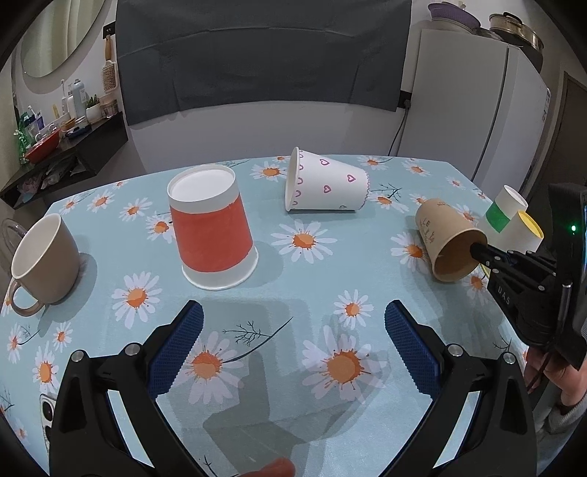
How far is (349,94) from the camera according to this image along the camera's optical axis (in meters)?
0.762

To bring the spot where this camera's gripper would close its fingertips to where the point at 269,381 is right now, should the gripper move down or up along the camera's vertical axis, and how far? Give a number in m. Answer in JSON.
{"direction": "down", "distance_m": 0.068}

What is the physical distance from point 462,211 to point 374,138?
747 mm

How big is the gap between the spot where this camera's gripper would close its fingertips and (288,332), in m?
0.055

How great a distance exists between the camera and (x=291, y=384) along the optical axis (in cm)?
13.9

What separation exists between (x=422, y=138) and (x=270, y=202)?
0.898 metres

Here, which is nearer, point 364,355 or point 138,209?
point 364,355

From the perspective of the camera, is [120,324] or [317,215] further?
[317,215]

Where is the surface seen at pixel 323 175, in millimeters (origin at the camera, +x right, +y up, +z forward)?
(33, 68, 235)

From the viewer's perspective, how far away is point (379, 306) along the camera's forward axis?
0.621 ft

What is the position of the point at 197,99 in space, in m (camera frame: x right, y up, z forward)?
(-0.348, 0.511, 0.659)

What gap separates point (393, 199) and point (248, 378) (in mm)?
300

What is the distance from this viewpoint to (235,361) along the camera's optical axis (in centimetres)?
14.8

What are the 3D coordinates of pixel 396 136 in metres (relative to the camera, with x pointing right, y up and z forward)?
(0.503, 0.500, 0.938)

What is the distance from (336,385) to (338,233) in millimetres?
163

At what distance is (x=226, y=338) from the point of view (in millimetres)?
161

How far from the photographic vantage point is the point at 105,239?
0.223m

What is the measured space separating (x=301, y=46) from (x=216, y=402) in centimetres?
93.6

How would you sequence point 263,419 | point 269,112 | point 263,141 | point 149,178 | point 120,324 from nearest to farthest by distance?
point 263,419 → point 120,324 → point 149,178 → point 269,112 → point 263,141

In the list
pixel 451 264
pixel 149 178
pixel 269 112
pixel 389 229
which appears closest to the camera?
pixel 451 264

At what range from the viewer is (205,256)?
0.168 meters

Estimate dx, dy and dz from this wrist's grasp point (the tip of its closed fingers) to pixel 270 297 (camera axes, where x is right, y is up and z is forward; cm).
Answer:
(-1.9, -1.5, 6.1)

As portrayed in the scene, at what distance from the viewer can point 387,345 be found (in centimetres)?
16.2

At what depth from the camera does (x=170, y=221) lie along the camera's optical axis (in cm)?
25.3

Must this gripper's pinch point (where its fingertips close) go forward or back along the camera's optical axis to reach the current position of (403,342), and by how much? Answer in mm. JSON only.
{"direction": "back", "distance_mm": 45}

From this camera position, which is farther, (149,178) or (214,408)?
(149,178)

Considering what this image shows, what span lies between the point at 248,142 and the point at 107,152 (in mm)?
561
